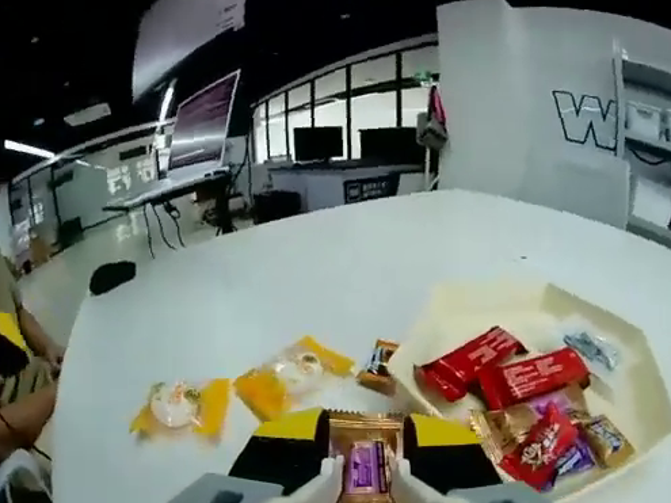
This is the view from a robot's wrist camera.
Input: From the camera's point of view, is pixel (319,166) more than 1m away? (yes/no)
Output: yes
Input: Give me the depth of pixel (388,44).
Output: 3.14m
Input: Judging from the image, how far is pixel (319,166) from pixel (570,242)?
Output: 2.39m
Input: Where along the depth axis is pixel (321,412), counting from the camera?
Output: 0.10m
Input: Tell me how far into the scene pixel (266,95) sits, measured from the camera.
Output: 5.26m
